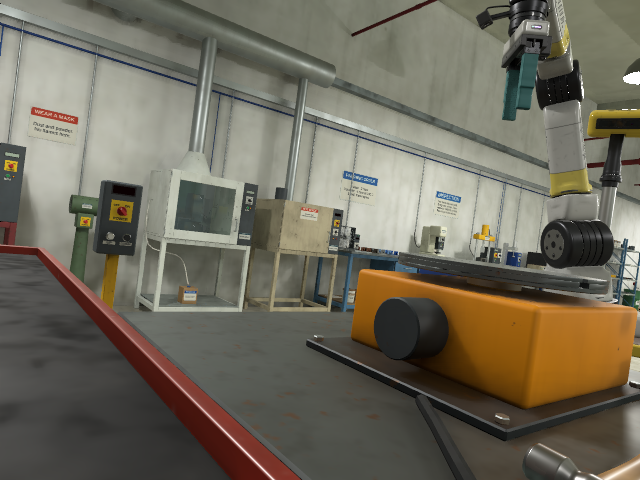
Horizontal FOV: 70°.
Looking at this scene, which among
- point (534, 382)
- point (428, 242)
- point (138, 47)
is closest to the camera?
point (534, 382)

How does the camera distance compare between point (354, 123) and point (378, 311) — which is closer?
point (378, 311)

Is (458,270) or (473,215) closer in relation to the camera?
(458,270)

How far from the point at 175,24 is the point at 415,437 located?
4956 millimetres

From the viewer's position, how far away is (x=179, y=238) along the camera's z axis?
434.4 cm

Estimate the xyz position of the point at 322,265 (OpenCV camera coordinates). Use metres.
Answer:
(0.035, 0.355, 6.371)

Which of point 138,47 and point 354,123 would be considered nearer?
point 138,47

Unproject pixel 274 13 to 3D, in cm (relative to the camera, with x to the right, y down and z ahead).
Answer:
(-55.4, -275.8, 556.7)

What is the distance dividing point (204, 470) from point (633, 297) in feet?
48.42

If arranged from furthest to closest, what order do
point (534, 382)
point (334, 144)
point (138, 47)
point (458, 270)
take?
1. point (334, 144)
2. point (138, 47)
3. point (458, 270)
4. point (534, 382)

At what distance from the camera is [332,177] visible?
6333mm

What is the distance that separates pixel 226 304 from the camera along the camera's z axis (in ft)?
15.87

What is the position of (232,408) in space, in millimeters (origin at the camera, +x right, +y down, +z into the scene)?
(-84, 162, 440)

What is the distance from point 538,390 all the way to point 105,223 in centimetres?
162.6

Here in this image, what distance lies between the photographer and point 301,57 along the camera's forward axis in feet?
17.61

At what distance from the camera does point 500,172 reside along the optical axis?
8644 millimetres

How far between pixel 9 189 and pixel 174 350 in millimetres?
3724

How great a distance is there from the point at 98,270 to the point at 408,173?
467.8 centimetres

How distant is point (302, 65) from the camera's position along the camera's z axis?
5.39 meters

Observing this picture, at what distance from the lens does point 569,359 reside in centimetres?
55.6

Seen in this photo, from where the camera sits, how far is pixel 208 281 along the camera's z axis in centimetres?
537.5

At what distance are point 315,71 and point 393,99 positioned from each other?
1802 mm

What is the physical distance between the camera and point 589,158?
10.91m
